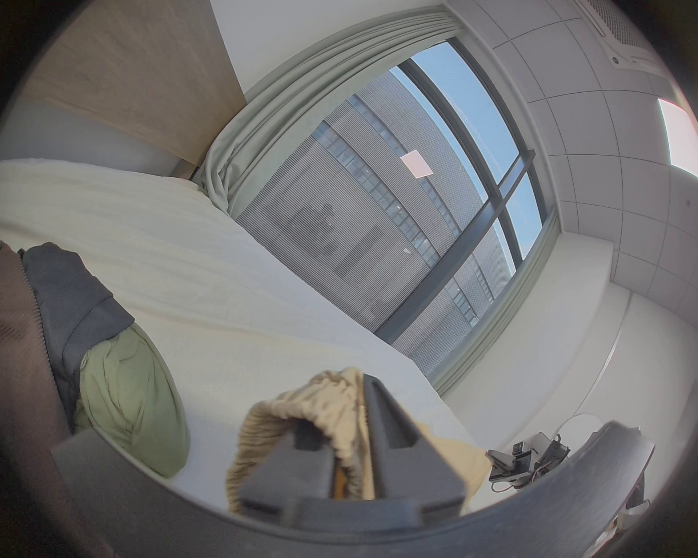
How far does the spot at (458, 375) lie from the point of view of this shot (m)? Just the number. 1.56
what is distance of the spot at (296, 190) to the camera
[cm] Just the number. 100
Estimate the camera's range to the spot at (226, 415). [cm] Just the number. 17
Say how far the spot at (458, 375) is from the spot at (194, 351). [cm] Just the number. 205
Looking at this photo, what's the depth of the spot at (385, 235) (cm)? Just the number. 126
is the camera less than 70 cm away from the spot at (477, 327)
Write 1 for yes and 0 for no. 0
